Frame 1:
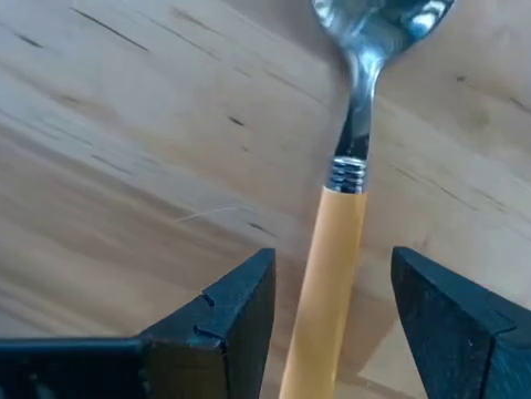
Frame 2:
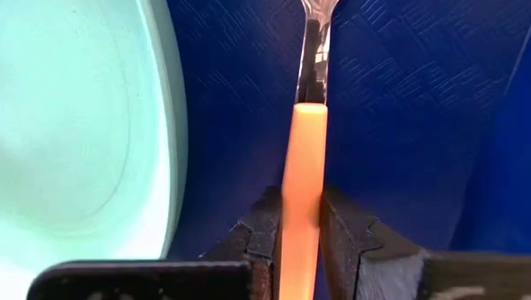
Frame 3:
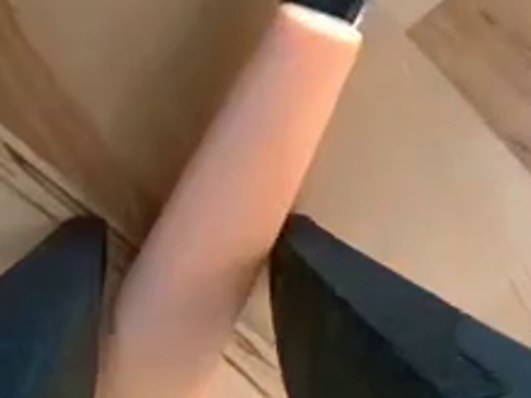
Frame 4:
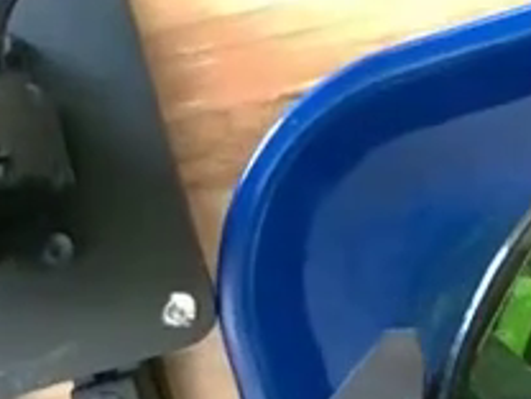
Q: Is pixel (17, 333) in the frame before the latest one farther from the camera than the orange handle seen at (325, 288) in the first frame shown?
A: nope
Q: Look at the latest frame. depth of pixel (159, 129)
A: around 240 millimeters
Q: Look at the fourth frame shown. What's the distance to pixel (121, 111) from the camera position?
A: around 242 millimeters
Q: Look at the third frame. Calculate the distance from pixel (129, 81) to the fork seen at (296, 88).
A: around 20 millimeters
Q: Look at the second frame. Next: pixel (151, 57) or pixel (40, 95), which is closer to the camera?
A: pixel (151, 57)
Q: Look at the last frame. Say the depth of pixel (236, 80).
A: around 258 millimeters
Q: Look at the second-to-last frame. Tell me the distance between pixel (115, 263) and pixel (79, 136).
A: around 20 millimeters
